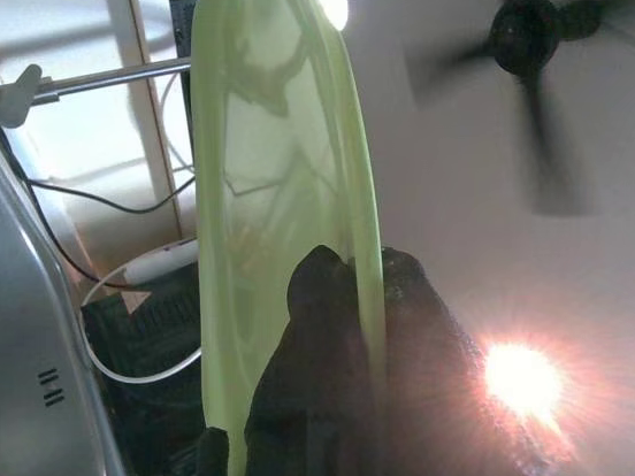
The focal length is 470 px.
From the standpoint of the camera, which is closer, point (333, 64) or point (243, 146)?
point (333, 64)

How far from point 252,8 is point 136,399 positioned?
1.906 ft

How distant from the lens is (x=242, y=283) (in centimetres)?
16.9

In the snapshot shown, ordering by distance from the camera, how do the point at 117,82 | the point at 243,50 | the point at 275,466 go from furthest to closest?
1. the point at 117,82
2. the point at 243,50
3. the point at 275,466

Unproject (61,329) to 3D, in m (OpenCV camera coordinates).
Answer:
(-0.315, 0.113, 0.564)

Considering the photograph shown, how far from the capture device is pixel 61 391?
1.718ft

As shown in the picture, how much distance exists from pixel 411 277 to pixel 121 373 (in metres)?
0.628

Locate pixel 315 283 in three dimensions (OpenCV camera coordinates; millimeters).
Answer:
(0, 8, 76)

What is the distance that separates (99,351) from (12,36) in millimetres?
394

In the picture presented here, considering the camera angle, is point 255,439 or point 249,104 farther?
point 249,104

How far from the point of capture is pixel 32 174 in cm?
62.7

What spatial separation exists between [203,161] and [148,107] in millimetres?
528

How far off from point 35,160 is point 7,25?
0.619ft

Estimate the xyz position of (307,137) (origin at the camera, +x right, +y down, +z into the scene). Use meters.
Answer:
(-0.003, -0.030, 0.139)

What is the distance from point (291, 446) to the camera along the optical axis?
0.063 metres

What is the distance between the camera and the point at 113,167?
703mm

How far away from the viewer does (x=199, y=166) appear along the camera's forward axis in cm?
18.0

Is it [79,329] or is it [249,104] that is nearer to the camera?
[249,104]

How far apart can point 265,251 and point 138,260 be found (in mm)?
576

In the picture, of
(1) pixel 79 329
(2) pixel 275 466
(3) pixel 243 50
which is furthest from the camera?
(1) pixel 79 329

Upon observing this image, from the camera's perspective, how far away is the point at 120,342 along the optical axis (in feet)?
2.075

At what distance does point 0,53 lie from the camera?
49.5cm

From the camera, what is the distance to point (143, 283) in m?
0.678
